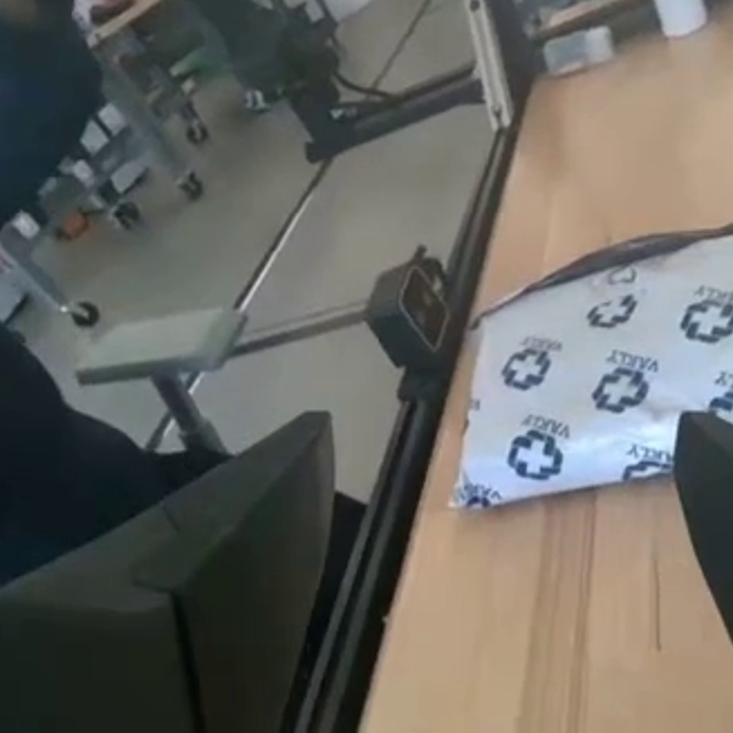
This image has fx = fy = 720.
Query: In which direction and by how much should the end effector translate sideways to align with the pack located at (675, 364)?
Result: 0.085 metres right
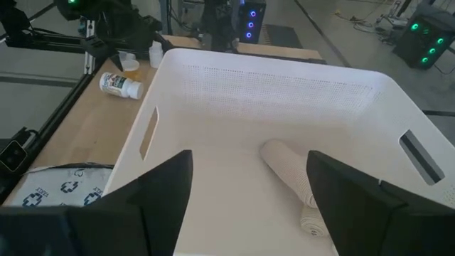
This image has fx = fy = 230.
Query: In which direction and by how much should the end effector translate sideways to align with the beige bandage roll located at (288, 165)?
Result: 0.115 metres right
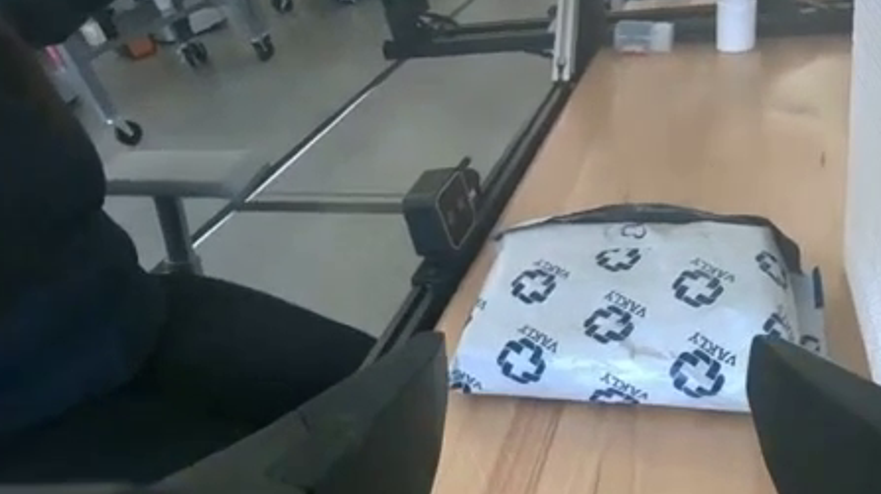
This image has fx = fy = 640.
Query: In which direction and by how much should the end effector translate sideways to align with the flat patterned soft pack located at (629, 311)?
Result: 0.036 metres right
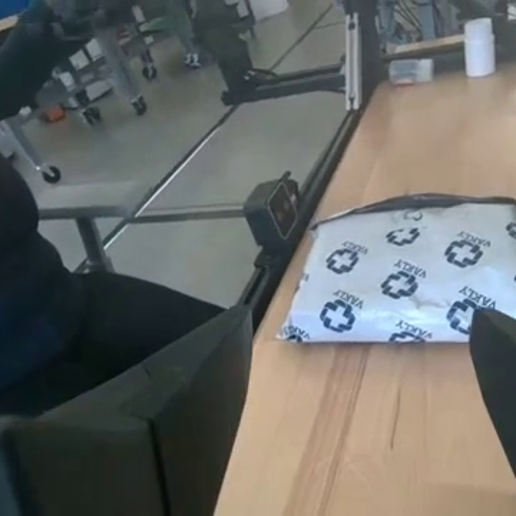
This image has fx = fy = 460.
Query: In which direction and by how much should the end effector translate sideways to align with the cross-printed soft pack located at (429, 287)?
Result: 0.061 metres right
